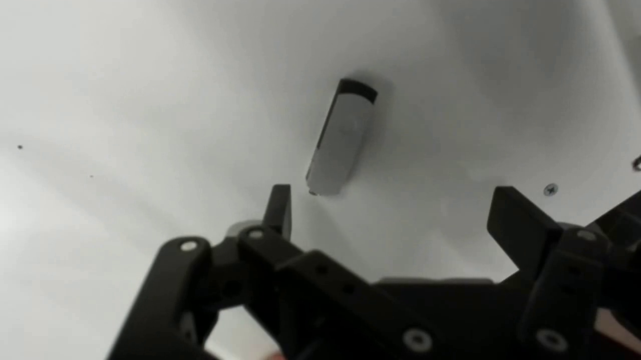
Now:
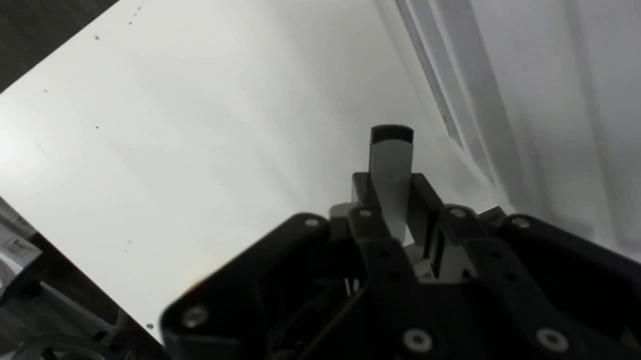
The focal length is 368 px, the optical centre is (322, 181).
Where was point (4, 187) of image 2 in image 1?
out of view
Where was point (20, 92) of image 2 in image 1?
out of view
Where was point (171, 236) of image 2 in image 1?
hidden
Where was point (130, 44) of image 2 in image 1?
out of view
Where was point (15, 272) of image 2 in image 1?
out of view
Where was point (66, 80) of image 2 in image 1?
out of view
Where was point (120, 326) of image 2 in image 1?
out of view
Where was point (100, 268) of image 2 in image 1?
out of view
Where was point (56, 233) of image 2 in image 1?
out of view
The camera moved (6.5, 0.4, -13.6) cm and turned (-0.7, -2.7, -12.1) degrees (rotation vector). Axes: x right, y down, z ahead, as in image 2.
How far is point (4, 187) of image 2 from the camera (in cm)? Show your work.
Match in image 1: out of view, so can't triangulate
Depth ≈ 33.5 cm
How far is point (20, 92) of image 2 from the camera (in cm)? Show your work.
Match in image 1: out of view, so can't triangulate
Depth ≈ 29.3 cm
